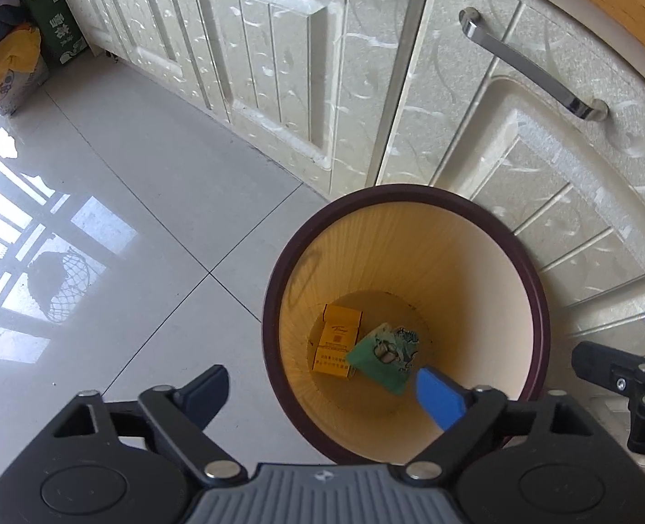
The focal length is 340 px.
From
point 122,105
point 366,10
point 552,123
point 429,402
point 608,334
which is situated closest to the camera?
point 429,402

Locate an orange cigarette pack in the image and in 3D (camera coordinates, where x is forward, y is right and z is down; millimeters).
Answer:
[335,341], at (468, 18, 111)

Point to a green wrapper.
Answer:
(386, 355)

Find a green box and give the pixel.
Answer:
[52,17]

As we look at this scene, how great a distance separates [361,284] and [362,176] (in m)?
0.15

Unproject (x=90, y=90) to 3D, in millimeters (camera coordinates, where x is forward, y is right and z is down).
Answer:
(704, -646, -501)

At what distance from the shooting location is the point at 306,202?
577 mm

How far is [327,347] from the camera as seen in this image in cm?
46.6

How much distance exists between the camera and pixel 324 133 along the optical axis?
39.1 centimetres

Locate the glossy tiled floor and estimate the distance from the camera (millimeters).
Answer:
[142,214], 570 millimeters

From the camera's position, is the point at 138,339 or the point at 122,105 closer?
the point at 138,339

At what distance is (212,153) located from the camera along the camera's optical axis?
2.008ft

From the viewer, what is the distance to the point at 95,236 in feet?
1.83

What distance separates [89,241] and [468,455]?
69.8 cm

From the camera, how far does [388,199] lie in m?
0.29

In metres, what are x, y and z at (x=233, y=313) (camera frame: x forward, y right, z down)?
(0.513, -0.139, 0.079)

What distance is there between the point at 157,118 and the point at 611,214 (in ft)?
2.61

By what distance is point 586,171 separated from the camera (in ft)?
0.57

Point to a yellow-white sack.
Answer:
(0,73)

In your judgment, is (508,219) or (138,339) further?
(138,339)

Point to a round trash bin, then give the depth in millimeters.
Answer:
[534,277], 264 millimeters

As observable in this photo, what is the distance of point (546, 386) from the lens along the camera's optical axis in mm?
417

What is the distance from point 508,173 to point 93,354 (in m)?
0.64
